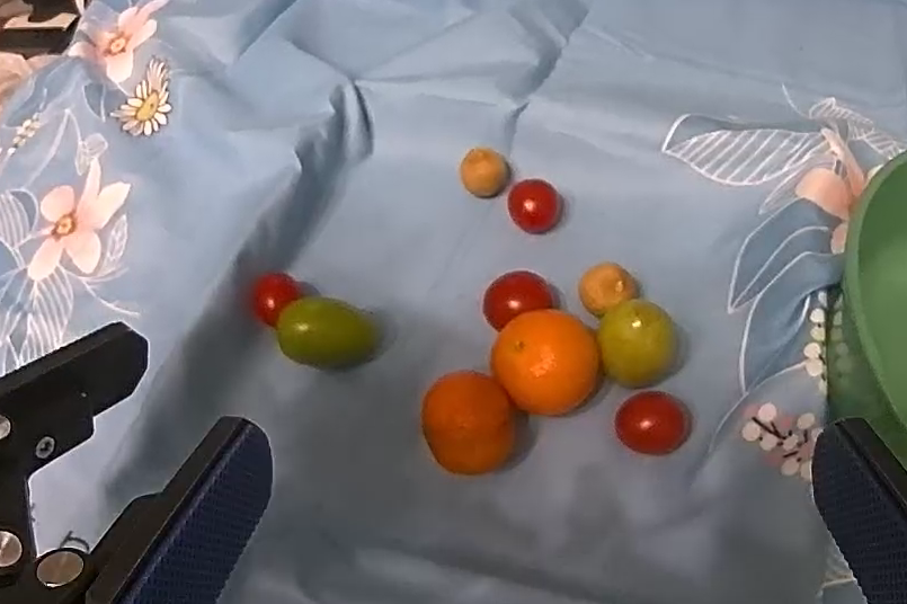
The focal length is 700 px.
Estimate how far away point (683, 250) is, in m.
0.36
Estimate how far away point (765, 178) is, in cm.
37.0
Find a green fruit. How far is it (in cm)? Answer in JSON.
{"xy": [318, 331], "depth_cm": 29.9}
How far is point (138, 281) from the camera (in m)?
0.35
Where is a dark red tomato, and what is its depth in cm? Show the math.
Pixel: (518, 291)
Edges: (483, 310), (547, 282)
Apparent span = sqrt((547 - 483)^2 + (310 - 282)^2) = 70 px
Actual span ≈ 3.2 cm
Distance = focal length * actual span / apparent span = 700 * 3.2 / 70 = 32.0 cm
